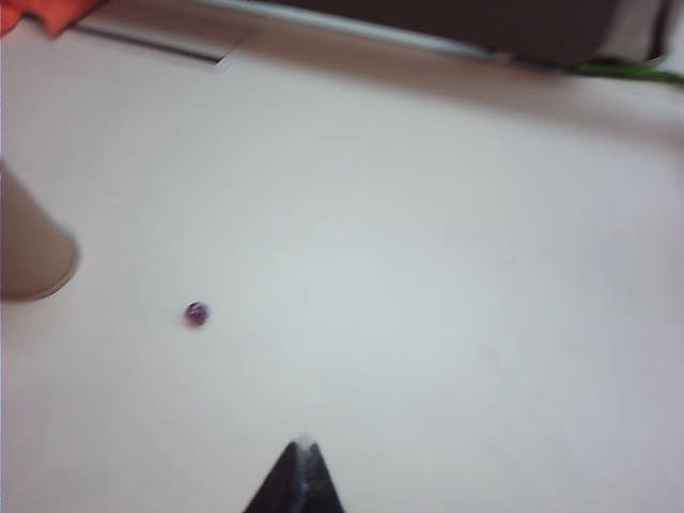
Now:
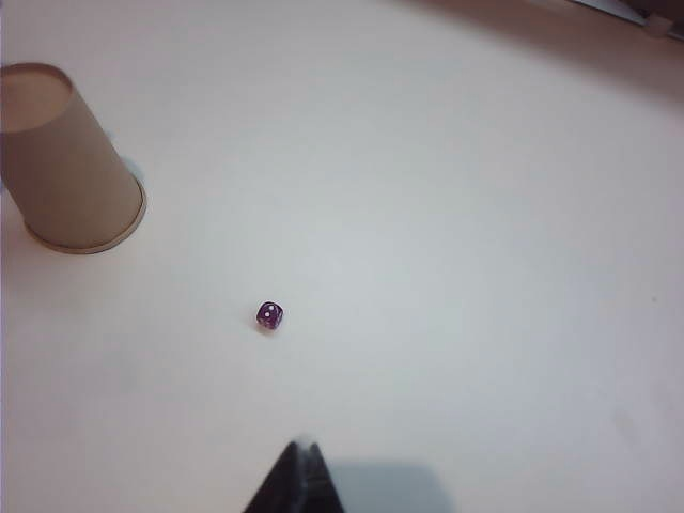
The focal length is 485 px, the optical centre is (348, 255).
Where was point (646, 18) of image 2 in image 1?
[493, 54]
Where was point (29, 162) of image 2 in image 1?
out of view
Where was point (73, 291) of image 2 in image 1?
[22, 330]
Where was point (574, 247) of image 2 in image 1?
[441, 237]
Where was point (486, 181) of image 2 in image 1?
[368, 197]
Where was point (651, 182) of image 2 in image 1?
[502, 179]
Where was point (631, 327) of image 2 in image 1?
[490, 291]
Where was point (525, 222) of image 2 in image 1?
[401, 224]
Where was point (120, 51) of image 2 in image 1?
[53, 138]
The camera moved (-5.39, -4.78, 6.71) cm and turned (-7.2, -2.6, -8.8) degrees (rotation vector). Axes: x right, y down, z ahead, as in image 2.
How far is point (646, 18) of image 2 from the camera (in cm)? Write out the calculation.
Same point in image 1: (493, 54)
Lens distortion: small
Without the rotation = (493, 54) rotated by (7.2, 2.6, 8.8) degrees = (563, 3)
Parallax in x = 563 - 646 = -83 px
Pixels from centre = 563 - 348 = 215 px
Depth = (focal length * move right - pixels from centre * move ahead) / parallax = (485 * (-5.39) - 215 * 6.71) / (-83) = (-2614.15 - 1442.65) / (-83) = -4056.8 / (-83) = 48.9 cm
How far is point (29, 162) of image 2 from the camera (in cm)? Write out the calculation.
Same point in image 1: out of view, so can't triangulate
Depth by eye: about 25.6 cm
